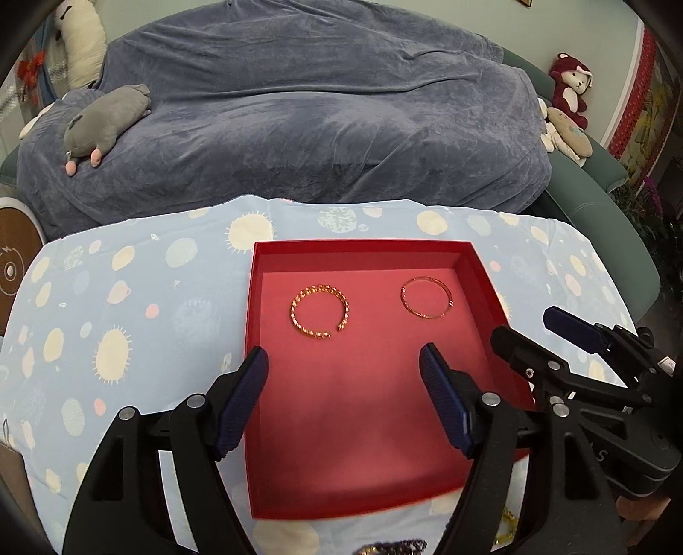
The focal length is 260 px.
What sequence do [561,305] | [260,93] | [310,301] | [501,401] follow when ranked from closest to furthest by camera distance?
[501,401] < [310,301] < [561,305] < [260,93]

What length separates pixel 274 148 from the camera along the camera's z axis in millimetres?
648

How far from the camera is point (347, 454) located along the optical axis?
18.4 cm

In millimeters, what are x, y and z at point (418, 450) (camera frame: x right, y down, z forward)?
(68, 153, 189)

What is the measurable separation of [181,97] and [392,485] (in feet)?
4.334

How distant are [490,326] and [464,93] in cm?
111.8

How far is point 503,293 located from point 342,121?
0.647m

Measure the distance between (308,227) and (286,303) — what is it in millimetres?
117

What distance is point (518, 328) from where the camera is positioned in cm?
27.6

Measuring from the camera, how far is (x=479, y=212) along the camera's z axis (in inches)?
16.12

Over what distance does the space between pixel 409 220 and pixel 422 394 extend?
243mm

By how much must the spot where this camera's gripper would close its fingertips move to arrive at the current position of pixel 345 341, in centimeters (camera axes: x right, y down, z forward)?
(0.3, 2.7, 11.7)

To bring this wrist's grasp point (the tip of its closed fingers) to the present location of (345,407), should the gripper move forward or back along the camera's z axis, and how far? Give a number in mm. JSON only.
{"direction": "forward", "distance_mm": 79}

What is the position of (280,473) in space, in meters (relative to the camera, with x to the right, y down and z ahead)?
(-0.050, 0.160, 0.167)

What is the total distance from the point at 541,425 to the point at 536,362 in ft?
0.151

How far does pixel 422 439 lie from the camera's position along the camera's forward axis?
19.5cm

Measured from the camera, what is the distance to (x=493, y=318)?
0.787 feet

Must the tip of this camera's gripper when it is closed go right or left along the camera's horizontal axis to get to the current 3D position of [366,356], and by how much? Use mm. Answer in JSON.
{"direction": "right", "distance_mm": 23}

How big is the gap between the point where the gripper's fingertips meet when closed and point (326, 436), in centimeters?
11.7

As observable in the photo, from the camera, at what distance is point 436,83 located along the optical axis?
860mm

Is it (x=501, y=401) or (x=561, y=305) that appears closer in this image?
(x=501, y=401)

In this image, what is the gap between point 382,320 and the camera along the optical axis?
0.265 m

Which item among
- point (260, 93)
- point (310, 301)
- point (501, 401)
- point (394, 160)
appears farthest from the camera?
point (260, 93)

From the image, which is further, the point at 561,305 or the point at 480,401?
the point at 561,305

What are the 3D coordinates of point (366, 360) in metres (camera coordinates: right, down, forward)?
(0.022, 0.078, 0.238)

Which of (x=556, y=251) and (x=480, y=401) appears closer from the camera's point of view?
(x=480, y=401)

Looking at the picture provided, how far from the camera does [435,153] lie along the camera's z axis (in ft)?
2.441
